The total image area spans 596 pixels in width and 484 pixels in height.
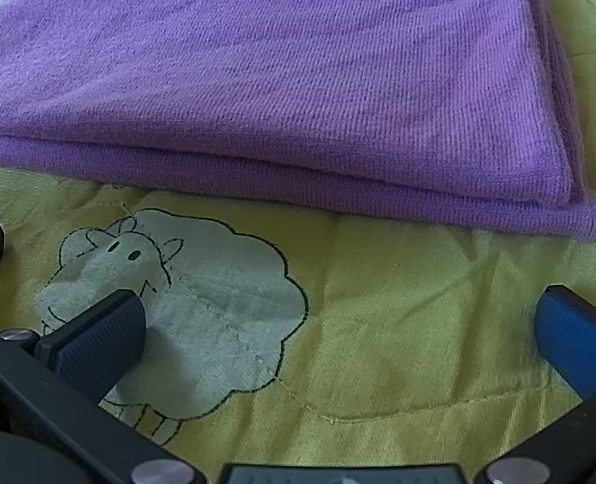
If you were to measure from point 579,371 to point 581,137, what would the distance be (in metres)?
0.090

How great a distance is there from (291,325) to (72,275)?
0.063 meters

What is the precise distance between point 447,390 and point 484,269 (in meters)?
0.036

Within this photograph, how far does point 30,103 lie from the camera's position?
18.0 centimetres

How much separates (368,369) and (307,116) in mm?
69

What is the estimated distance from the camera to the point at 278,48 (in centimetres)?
19.6

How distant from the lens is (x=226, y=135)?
6.39 inches

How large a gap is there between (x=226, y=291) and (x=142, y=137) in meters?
0.051

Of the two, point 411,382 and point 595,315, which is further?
point 411,382

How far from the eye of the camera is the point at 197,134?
16.4 centimetres

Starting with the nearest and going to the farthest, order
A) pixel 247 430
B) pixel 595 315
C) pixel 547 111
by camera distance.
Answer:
pixel 595 315
pixel 247 430
pixel 547 111

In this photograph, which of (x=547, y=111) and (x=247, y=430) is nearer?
(x=247, y=430)

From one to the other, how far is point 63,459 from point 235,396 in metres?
0.078

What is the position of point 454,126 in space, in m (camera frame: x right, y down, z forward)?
(0.042, -0.031, 0.157)

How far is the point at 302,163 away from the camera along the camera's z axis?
0.524 feet

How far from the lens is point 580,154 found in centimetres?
16.4

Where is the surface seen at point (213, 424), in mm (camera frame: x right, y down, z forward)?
(-19, 41, 132)

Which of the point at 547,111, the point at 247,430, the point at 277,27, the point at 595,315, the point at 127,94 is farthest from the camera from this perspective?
the point at 277,27

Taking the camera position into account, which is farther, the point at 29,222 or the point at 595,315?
the point at 29,222

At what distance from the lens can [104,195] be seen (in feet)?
0.595

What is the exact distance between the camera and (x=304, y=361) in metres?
0.141

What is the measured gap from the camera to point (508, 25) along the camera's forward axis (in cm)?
18.0

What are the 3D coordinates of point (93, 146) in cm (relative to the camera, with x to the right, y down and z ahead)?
(-6.3, -2.8, 17.8)
